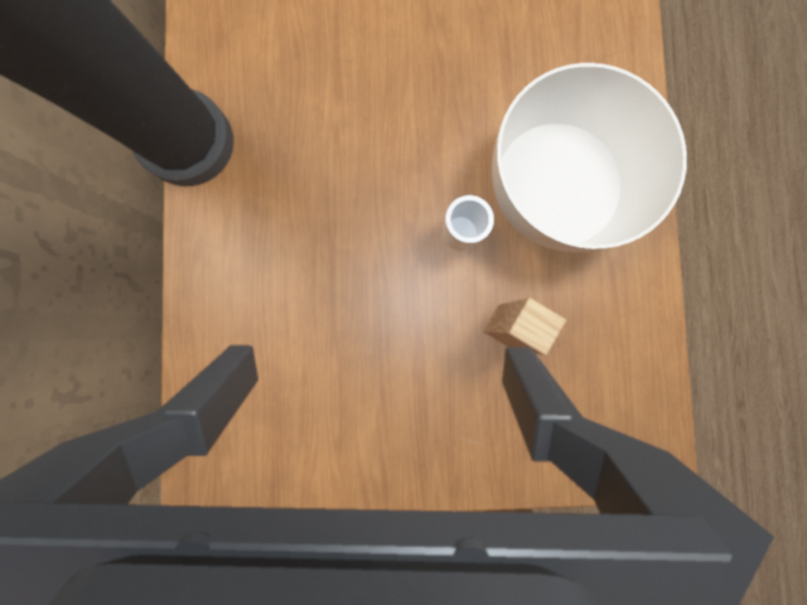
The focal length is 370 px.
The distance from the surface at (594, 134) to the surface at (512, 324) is 23.0 centimetres.
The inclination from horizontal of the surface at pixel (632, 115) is 79 deg.
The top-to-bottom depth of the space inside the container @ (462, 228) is 4.4 centimetres.
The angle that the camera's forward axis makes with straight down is 4 deg.
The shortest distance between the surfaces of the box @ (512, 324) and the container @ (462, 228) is 5.9 centimetres.
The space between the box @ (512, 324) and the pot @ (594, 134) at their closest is 5.6 centimetres.
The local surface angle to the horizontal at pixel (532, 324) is 0 deg.
